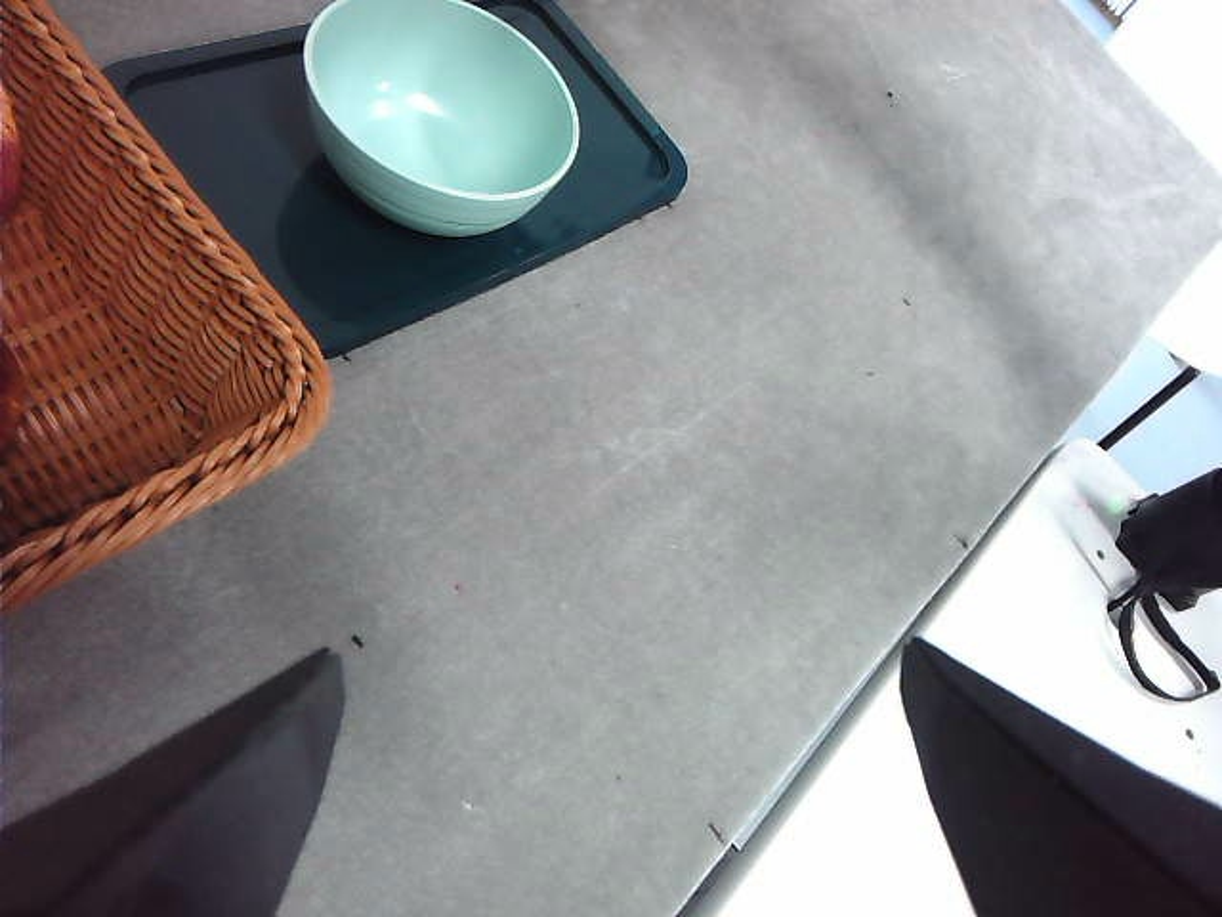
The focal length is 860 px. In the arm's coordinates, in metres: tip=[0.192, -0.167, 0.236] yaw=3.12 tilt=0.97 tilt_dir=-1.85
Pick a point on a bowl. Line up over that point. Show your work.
Bowl: pixel (443, 111)
Spot straight below the gripper: (408, 868)
Gap right in the image ≈ -0.032 m (as if seen from straight overhead; perspective puts the point's pixel right of the landing spot)
Gap up in the image ≈ 0.343 m
Image right, in the arm's axes = (cos(yaw), sin(yaw)) = (cos(3.12), sin(3.12)) = (-1.000, 0.022)
Image up, in the arm's axes = (-sin(yaw), cos(yaw)) = (-0.022, -1.000)
Move = gap right × image right + gap up × image up = -0.032 × (-1.000, 0.022) + 0.343 × (-0.022, -1.000) = (0.024, -0.344) m
Goal = tip + move = (0.192, -0.167) + (0.024, -0.344) = (0.216, -0.511) m
Distance to move = √(0.024² + (-0.344)²) = 0.345 m
Already lined up (within 0.02 m)? 0.345 ≥ 0.02, so no
